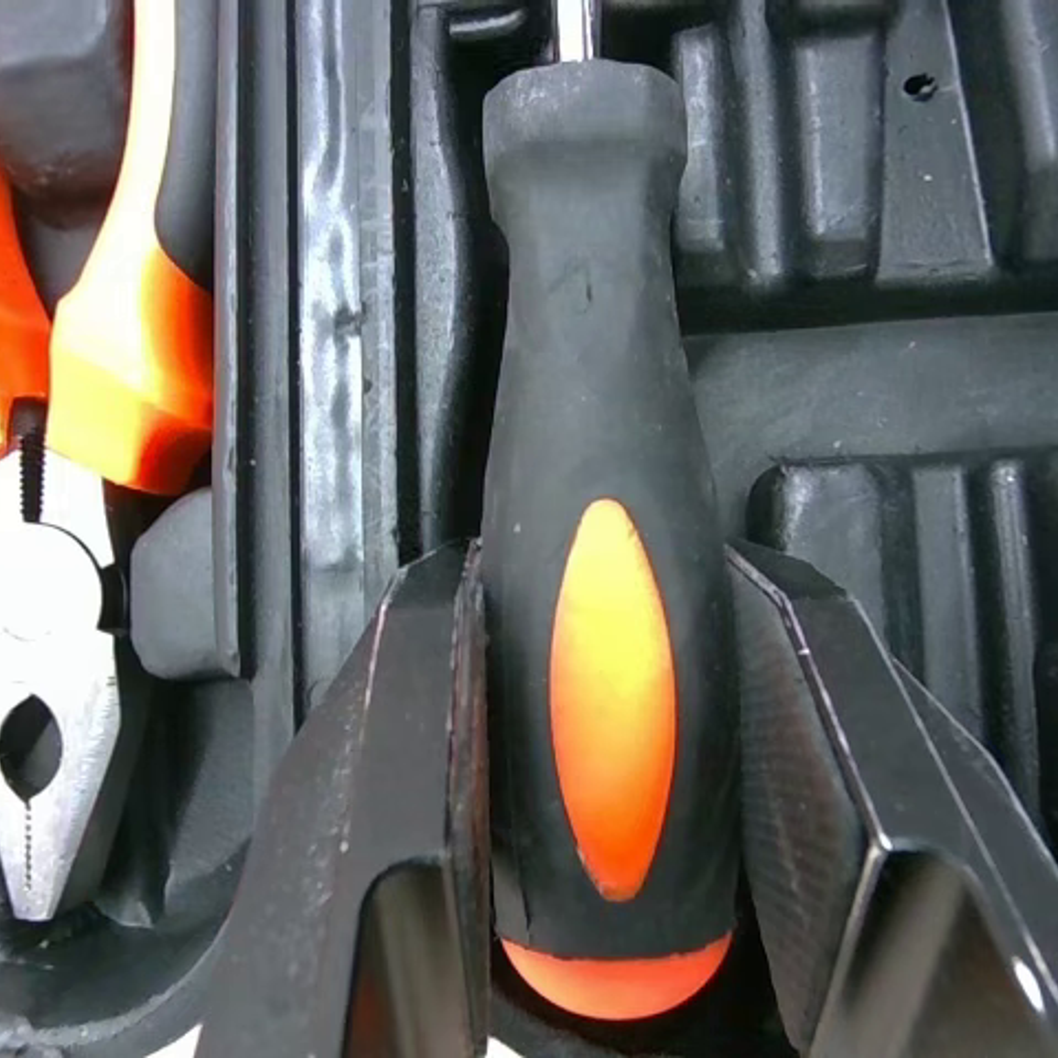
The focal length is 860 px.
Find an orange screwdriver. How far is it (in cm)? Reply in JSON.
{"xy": [616, 825], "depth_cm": 7.3}
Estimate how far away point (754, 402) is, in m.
0.119
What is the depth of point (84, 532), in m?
0.111
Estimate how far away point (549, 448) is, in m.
0.079
